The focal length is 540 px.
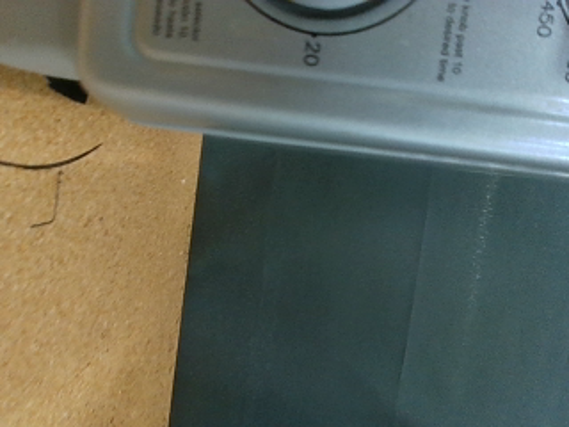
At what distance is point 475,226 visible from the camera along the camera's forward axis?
0.436 meters

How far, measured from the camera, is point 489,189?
0.434 m

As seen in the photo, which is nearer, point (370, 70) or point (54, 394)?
point (370, 70)

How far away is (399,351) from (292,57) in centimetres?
39.3

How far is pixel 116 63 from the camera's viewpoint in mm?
98

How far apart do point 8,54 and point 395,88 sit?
84 mm

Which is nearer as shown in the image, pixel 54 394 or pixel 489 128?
pixel 489 128

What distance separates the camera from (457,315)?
0.442 m

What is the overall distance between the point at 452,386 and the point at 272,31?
1.368 ft

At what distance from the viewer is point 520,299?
434 mm

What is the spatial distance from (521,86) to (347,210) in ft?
1.161

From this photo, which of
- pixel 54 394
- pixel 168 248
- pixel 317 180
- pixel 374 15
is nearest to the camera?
pixel 374 15

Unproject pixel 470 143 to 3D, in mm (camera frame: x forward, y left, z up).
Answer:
(99, -32, 12)

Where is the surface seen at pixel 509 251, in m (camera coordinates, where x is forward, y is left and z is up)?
(0.433, -0.171, -0.032)

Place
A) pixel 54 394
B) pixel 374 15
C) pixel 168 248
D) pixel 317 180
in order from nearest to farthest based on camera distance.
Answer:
pixel 374 15, pixel 54 394, pixel 168 248, pixel 317 180

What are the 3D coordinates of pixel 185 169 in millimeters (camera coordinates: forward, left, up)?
(427, 84, 32)

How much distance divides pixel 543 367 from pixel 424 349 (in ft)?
0.306

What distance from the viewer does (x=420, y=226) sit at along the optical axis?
44.2cm

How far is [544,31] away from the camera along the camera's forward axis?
9.7cm

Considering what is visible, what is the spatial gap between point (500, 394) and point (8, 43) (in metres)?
0.440

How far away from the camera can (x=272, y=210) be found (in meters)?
0.461

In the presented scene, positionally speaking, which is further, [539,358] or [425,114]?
[539,358]

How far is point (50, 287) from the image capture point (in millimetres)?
246
